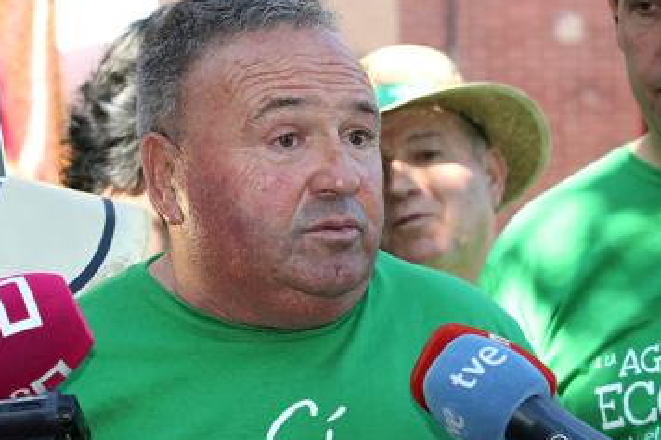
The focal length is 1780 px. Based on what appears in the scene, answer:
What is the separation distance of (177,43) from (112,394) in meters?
0.55

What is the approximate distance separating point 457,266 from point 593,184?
741 mm

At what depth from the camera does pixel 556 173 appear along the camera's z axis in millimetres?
13722

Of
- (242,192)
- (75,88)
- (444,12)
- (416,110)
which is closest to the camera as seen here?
(242,192)

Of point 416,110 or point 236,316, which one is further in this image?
point 416,110

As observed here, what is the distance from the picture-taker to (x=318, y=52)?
2677mm

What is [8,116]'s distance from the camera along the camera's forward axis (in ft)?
20.4

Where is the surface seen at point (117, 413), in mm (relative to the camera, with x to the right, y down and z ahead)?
(-314, 285, 2623)

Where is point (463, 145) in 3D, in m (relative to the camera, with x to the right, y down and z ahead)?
(0.33, -0.18, 4.41)

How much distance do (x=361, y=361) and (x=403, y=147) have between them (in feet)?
5.56

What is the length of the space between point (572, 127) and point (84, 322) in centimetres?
1173

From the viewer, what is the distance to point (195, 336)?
2.68 metres

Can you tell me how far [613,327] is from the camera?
3.43 metres

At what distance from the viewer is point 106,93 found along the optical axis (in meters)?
4.41

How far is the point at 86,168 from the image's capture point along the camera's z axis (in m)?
4.46

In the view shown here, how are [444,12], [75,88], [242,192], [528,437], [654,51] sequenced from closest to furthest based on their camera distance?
[528,437], [242,192], [654,51], [75,88], [444,12]

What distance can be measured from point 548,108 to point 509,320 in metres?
11.1

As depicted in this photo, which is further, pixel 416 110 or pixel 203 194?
pixel 416 110

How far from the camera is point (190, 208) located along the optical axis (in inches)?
107

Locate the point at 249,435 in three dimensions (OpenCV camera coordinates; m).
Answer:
(-0.12, 0.31, 2.60)

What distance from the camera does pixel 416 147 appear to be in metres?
4.35

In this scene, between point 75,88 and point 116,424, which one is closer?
point 116,424

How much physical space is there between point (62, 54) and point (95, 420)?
2763 mm
